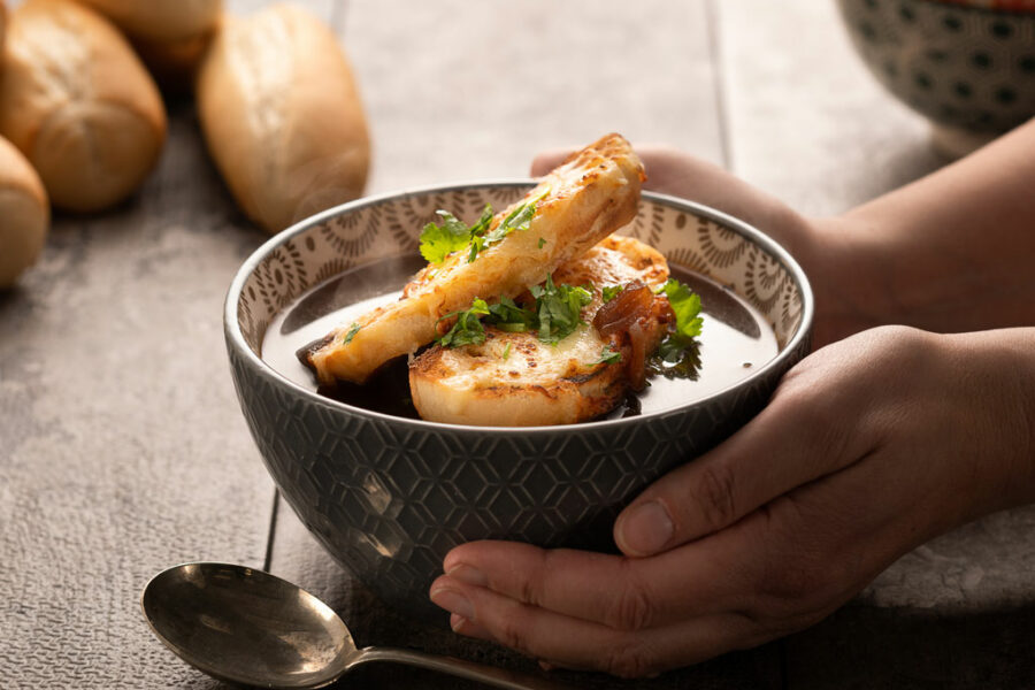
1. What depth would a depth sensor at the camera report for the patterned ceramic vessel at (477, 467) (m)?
0.449 metres
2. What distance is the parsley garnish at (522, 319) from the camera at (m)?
0.500 metres
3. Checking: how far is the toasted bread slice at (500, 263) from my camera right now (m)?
0.497 metres
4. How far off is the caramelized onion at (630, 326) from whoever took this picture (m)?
0.494 metres
